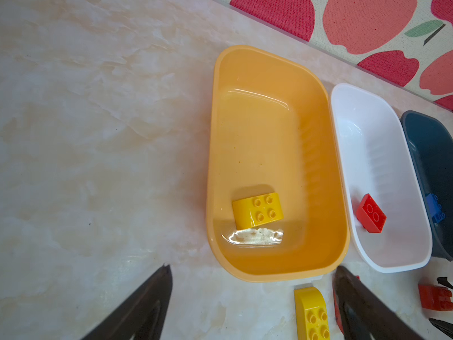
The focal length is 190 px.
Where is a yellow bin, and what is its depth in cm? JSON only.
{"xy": [272, 144], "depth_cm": 28.5}
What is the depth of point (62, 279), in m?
0.16
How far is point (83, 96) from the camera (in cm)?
20.9
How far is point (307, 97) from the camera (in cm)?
28.6
